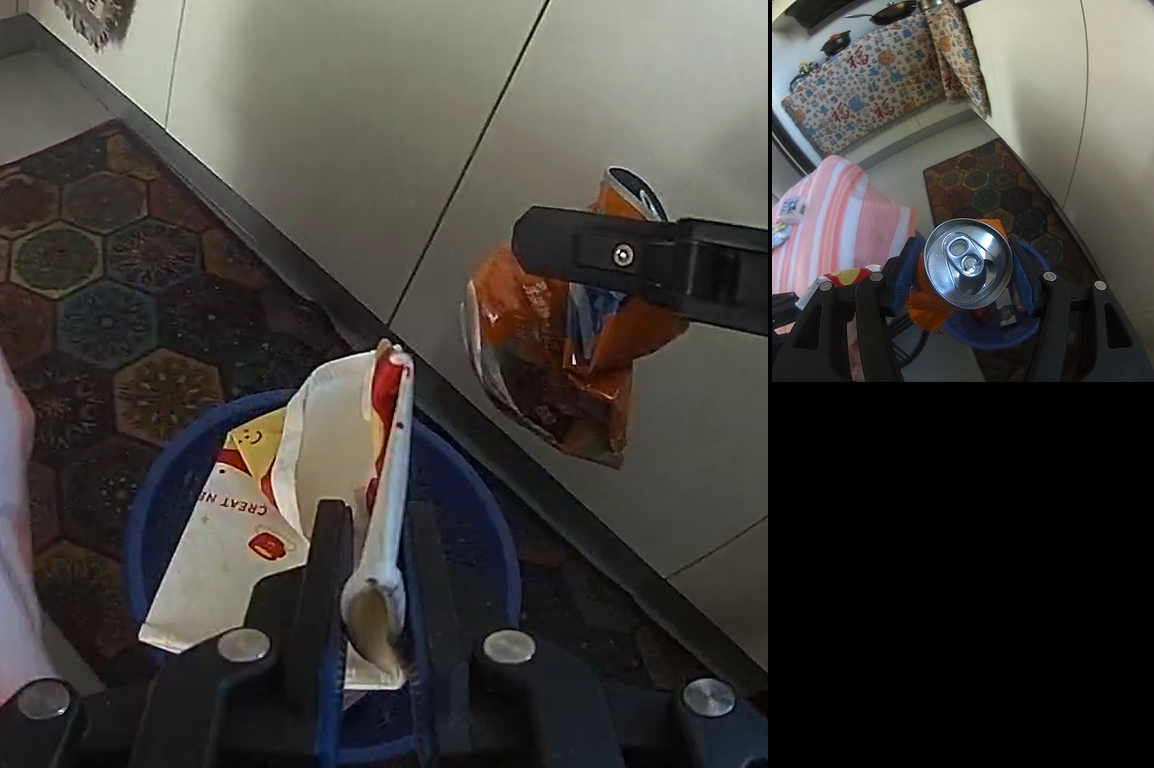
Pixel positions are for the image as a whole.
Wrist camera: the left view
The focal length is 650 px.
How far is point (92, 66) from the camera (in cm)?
85.7
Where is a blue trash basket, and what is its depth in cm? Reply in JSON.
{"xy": [163, 515], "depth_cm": 38.3}
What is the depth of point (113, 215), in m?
0.822
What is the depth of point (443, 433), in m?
0.769
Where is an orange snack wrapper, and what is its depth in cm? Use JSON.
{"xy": [554, 356], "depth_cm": 17.2}
